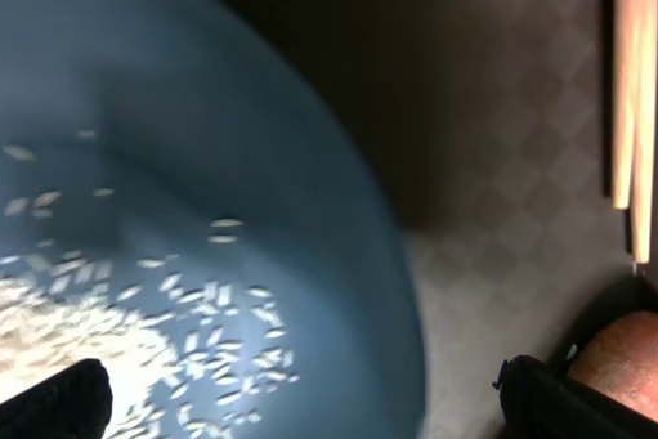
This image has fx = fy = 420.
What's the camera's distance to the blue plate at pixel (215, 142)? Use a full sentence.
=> In camera coordinates, the blue plate has a depth of 12.3 centimeters.
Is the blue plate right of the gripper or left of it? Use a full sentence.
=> From the hand's current position, the blue plate is to the left.
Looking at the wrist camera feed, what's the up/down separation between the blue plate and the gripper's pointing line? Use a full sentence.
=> According to the wrist camera, the blue plate sits relative to the claw's center line at 4.2 centimeters up.
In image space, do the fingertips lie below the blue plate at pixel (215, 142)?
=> Yes.
